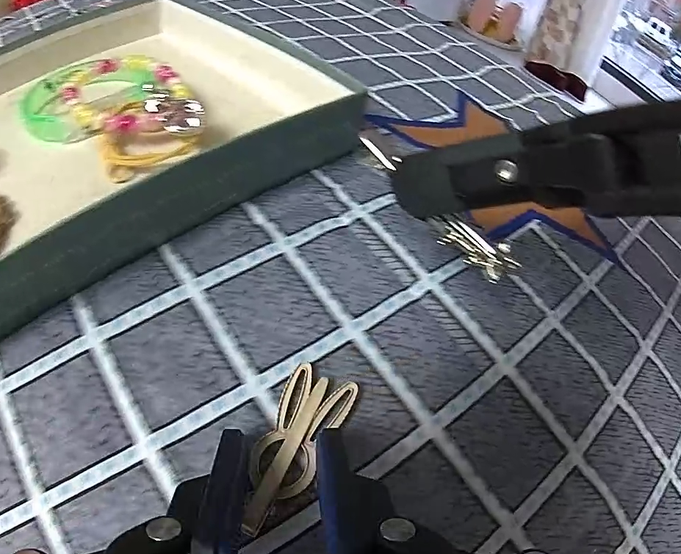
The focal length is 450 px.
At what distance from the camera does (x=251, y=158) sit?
0.169m

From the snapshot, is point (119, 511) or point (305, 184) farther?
point (305, 184)

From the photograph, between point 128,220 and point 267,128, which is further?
point 267,128

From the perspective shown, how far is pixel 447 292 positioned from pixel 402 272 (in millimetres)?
19

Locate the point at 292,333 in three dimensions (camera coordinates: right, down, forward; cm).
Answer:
(-1.6, 1.9, 15.2)

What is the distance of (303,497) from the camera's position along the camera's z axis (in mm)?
118

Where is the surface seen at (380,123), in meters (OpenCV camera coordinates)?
(0.023, -0.085, 0.242)

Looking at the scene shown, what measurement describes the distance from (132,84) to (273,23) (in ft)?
0.538

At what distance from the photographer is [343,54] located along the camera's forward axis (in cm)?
30.3

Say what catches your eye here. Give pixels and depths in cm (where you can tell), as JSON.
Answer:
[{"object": "grey checked tablecloth", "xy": [131, 413], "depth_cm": 12.3}, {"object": "beige hair clip", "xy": [304, 439]}]

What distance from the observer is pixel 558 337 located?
172 mm

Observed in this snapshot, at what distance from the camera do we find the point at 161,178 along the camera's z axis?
141 mm

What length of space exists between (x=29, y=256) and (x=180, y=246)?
0.062 metres

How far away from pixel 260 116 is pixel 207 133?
3.2cm

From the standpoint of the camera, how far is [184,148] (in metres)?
0.187

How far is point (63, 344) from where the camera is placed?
0.131 metres

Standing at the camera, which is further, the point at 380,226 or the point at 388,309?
the point at 380,226

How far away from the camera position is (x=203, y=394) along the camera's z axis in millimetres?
132
